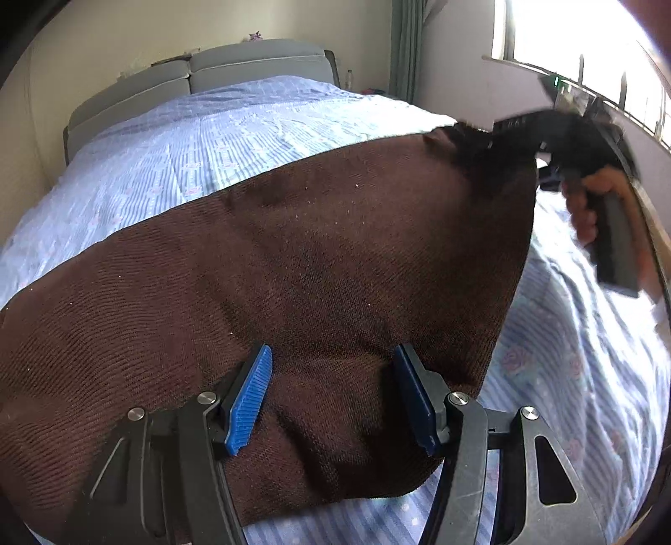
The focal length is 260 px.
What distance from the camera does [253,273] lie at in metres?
0.14

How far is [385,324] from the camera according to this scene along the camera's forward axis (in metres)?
0.12

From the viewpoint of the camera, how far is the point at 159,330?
0.12 m

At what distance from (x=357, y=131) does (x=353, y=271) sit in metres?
0.38

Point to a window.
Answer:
(587,63)

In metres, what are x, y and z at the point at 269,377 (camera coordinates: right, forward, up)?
(-0.027, 0.107, -0.041)

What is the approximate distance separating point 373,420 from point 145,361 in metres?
0.11

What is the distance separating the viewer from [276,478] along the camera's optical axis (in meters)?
0.07

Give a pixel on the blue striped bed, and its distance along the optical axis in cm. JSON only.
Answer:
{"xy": [218, 138], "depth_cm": 38.7}

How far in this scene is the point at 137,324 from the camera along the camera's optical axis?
0.371 feet

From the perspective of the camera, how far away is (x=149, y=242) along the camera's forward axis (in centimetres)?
14.6

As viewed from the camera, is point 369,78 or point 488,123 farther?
point 369,78

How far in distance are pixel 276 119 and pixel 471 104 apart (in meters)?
1.50

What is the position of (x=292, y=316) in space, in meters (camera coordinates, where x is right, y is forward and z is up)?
(-0.019, 0.126, -0.016)

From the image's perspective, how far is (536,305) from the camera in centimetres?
15.1

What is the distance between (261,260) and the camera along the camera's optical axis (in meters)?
0.15

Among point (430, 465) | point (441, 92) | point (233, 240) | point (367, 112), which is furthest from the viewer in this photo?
point (441, 92)

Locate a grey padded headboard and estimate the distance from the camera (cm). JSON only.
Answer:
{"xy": [201, 80], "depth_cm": 100.6}

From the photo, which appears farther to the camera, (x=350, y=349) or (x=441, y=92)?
(x=441, y=92)

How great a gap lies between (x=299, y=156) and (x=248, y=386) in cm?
30.3
